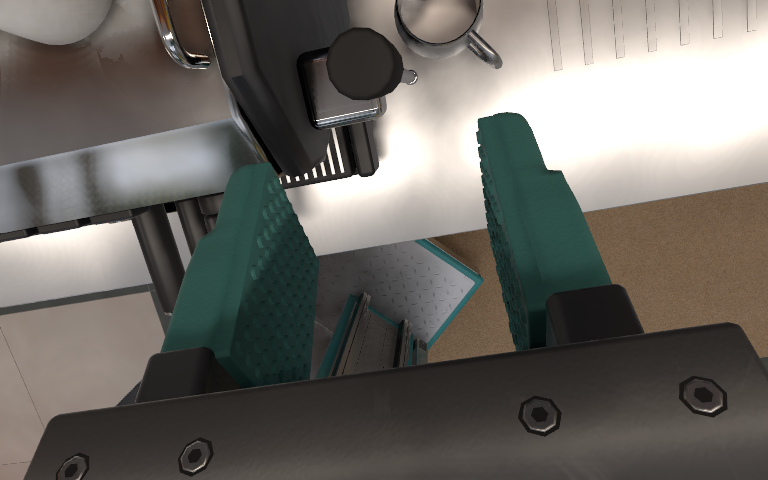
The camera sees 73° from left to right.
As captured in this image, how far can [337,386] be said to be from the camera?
6.9 cm

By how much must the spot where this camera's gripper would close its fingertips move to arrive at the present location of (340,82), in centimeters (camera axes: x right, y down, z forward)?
(-1.2, -3.0, 0.2)

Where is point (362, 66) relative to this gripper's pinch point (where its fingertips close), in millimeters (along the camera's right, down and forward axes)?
(-6, -33, 0)

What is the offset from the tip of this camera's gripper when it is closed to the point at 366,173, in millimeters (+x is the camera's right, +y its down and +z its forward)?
(-18, -53, 360)

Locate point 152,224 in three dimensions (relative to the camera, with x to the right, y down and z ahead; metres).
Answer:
(-0.170, -0.011, 0.380)

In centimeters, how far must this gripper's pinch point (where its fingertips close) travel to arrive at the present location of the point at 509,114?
3.7

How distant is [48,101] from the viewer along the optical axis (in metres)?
0.234

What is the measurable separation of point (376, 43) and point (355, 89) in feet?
0.040

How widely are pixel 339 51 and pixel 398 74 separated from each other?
2.4 centimetres

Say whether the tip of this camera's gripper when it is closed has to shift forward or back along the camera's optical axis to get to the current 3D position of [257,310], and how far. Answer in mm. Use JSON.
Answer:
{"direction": "back", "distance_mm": 32}

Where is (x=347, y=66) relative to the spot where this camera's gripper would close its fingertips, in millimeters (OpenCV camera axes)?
(-10, -34, 0)

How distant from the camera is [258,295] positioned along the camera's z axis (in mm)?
99

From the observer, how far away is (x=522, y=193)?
0.094 metres

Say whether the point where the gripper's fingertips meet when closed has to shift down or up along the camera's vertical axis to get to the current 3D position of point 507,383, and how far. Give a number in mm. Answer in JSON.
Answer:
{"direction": "down", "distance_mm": 28}

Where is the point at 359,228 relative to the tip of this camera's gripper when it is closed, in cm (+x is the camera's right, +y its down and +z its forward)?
(-2.9, -0.3, 45.7)

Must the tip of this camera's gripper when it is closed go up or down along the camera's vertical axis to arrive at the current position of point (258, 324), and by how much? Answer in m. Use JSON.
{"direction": "down", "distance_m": 0.026}

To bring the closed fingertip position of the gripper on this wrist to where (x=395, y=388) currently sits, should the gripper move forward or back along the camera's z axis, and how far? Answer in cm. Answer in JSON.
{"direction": "back", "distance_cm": 6.5}

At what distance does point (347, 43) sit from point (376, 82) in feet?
0.039

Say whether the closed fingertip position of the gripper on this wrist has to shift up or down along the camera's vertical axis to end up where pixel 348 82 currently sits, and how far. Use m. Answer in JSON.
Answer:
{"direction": "up", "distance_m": 0.030}

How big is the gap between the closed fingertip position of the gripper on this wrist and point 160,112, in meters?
0.149
